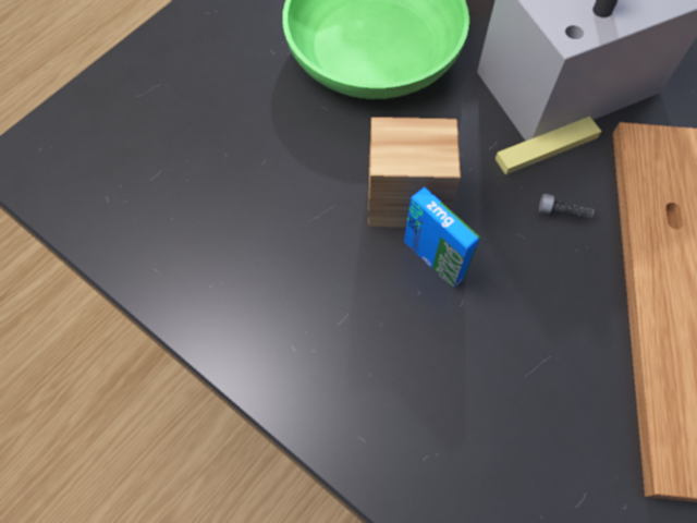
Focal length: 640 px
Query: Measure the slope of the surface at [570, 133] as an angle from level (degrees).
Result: 0 deg
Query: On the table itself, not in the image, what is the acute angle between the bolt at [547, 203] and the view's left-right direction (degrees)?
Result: 15 deg
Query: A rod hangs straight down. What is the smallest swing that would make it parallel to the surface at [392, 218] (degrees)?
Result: 0 deg
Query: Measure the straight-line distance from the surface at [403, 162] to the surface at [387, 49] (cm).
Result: 13.6 cm
